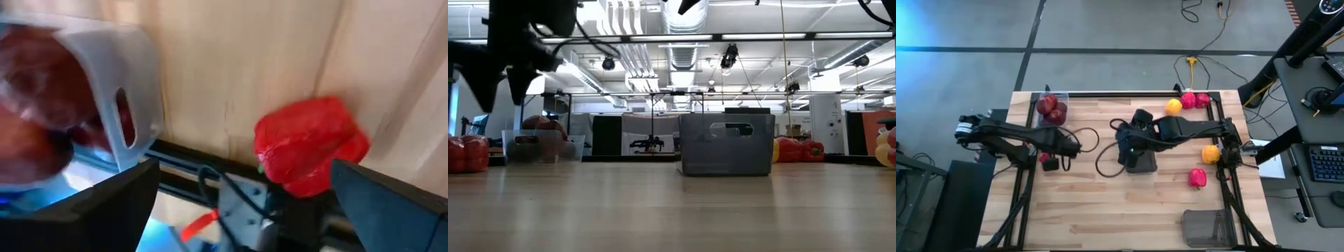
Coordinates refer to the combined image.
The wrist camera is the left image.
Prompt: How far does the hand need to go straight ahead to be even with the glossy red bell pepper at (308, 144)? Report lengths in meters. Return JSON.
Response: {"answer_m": 0.048}

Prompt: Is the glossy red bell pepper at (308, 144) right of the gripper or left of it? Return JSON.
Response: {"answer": "right"}

